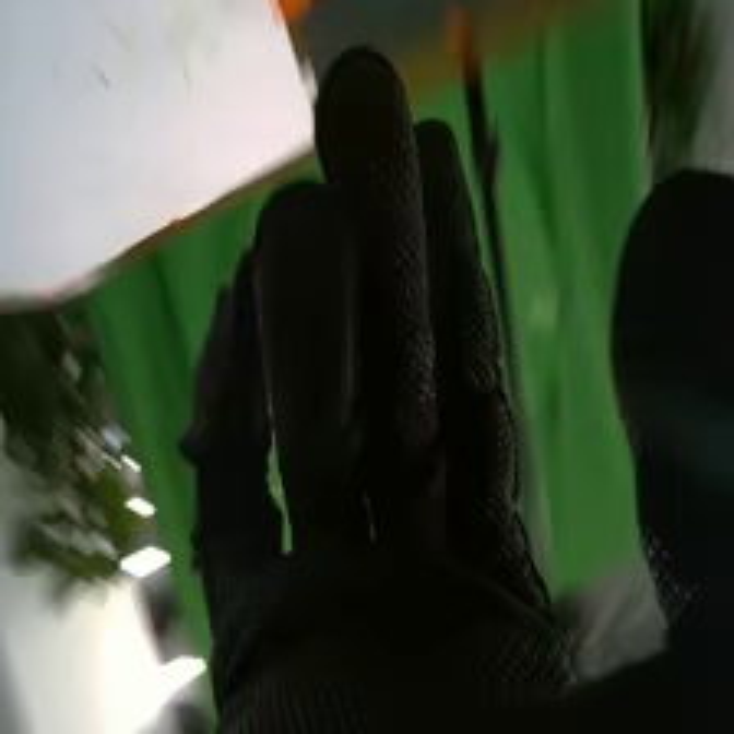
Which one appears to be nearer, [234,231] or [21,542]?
[234,231]

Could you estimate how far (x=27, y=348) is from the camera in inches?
87.75

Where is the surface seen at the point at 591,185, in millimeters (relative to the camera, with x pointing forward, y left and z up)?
(1262, -758, 346)

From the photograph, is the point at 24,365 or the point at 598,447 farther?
the point at 24,365

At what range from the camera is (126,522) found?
2402 mm

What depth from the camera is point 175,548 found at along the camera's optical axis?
1.380m

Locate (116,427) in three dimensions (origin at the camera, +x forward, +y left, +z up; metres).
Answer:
(2.369, 1.640, -0.230)

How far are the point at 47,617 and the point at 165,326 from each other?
198.3 centimetres

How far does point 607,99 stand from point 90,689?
3551 mm

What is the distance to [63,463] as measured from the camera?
2300mm

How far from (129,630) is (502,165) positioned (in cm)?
328.3

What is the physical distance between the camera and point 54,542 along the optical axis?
2312mm

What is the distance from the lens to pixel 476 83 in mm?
440

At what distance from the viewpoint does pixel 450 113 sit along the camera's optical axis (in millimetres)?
1225

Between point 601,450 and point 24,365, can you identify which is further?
point 24,365

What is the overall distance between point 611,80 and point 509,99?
329 millimetres

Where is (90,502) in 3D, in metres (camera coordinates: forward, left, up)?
(2.345, 1.794, -0.499)

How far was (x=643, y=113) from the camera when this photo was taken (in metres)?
1.220

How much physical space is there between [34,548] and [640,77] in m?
3.387

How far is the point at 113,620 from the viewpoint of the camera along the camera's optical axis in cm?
278.8

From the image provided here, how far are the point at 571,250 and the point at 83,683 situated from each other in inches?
130.05
